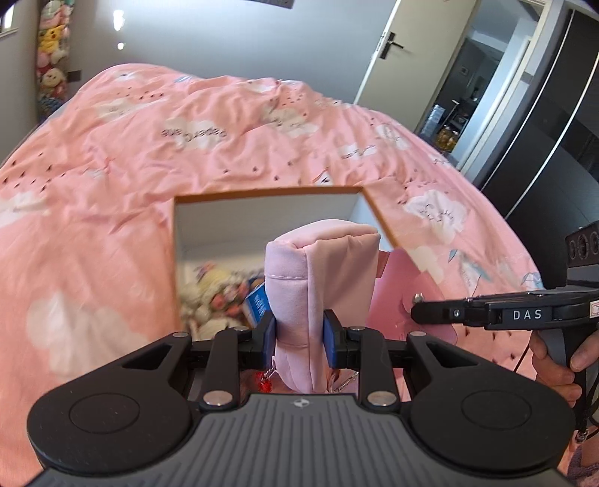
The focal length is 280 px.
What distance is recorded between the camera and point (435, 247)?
1.530ft

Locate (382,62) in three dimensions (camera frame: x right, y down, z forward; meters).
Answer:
(0.661, -1.526, 1.821)

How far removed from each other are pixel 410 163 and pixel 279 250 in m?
0.951

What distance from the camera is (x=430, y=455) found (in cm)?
4.1

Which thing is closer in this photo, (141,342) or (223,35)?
(141,342)

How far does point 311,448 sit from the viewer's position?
4.6 cm

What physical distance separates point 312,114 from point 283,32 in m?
1.251

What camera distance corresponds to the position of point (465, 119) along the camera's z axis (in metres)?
3.552

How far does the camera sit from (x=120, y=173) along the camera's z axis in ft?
1.526

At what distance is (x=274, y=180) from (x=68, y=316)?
0.504m

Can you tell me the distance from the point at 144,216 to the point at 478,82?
230.81 inches

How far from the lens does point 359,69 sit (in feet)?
6.235

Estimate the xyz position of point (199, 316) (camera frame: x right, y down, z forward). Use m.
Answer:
(-0.122, 0.079, 0.313)

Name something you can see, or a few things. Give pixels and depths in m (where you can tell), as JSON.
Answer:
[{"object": "pink bedspread", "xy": [150, 157], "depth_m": 0.524}, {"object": "open box", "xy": [262, 195], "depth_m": 0.402}, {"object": "soft pink pouch", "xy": [318, 277], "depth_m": 0.124}, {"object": "small red charm", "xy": [265, 385]}]

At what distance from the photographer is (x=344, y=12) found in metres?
1.503

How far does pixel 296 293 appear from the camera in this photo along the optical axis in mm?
124

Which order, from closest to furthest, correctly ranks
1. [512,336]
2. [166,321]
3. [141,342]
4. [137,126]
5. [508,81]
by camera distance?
1. [141,342]
2. [166,321]
3. [512,336]
4. [137,126]
5. [508,81]
